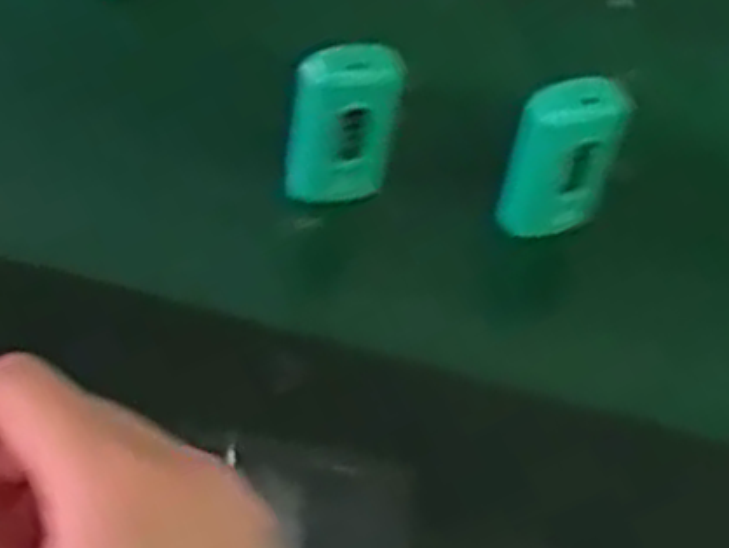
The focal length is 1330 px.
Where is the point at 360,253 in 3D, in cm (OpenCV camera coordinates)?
(-0.2, -0.8, 53.5)

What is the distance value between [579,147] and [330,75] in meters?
0.100

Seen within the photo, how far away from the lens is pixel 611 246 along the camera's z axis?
0.559 meters

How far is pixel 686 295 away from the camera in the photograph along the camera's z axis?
1.801ft

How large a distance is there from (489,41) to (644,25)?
88 millimetres

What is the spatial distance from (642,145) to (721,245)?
0.064 meters

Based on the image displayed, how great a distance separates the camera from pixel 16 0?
1.931ft

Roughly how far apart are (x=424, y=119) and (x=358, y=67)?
0.072m

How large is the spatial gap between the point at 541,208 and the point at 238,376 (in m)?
0.152

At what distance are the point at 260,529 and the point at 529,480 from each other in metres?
0.182

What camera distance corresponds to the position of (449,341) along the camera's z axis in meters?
0.530

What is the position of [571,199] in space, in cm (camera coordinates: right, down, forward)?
(8.1, -2.9, 53.2)

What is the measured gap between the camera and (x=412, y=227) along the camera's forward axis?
0.543 meters

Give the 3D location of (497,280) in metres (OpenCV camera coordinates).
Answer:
(0.054, 0.002, 0.544)

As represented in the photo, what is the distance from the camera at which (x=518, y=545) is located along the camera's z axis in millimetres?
431

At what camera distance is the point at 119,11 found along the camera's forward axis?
23.30 inches

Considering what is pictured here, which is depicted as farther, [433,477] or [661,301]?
[661,301]

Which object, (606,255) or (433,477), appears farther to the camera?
(606,255)

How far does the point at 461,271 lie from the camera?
541 millimetres

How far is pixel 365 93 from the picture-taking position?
500mm
